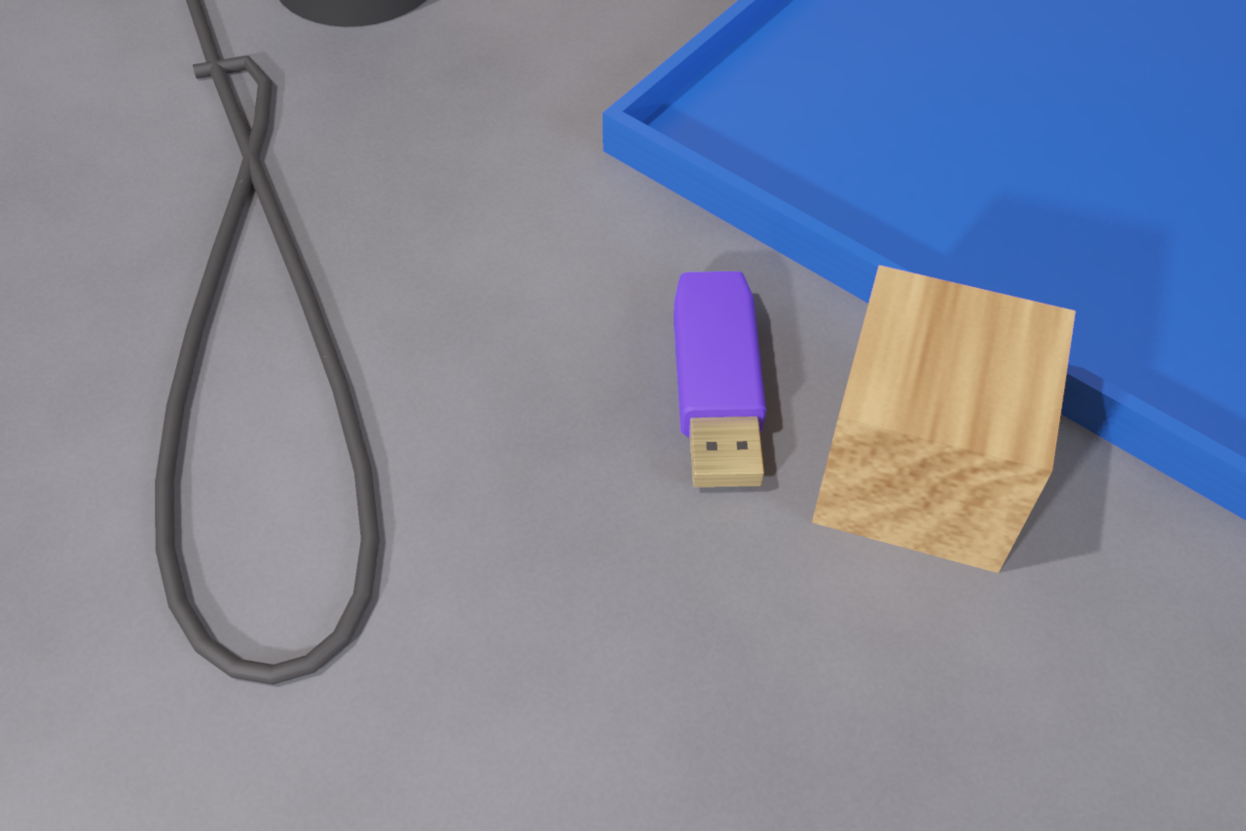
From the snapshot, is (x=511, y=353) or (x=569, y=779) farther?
(x=511, y=353)

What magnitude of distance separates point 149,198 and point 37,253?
2.5 cm

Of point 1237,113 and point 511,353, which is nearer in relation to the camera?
point 511,353

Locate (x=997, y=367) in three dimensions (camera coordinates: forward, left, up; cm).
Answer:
(19.7, -5.9, 0.8)

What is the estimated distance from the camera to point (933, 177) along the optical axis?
26.2 centimetres

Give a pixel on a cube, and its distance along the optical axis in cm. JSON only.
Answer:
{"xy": [946, 418], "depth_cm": 19.2}

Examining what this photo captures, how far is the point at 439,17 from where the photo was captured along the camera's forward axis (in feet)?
0.972

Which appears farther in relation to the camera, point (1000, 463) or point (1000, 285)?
point (1000, 285)

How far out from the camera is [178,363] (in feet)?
0.767

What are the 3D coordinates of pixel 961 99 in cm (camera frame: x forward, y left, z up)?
(27.6, -7.4, 6.9)

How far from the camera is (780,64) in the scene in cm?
28.2

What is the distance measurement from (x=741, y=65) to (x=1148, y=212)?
0.302 feet

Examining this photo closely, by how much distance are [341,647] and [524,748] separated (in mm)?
34

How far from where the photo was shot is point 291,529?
217 millimetres

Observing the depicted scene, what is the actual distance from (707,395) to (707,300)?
2.2 centimetres

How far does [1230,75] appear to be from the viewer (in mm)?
281

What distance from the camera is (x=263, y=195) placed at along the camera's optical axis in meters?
0.258

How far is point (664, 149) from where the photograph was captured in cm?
25.6
